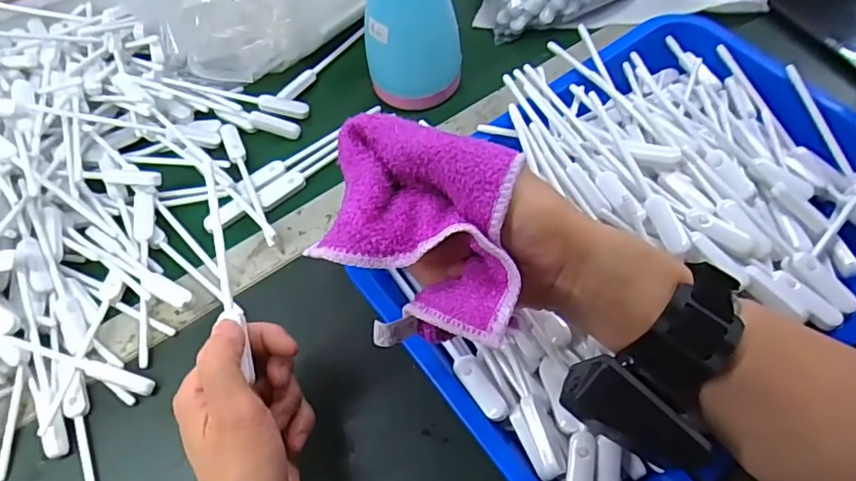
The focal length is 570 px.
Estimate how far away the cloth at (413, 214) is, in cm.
29.0
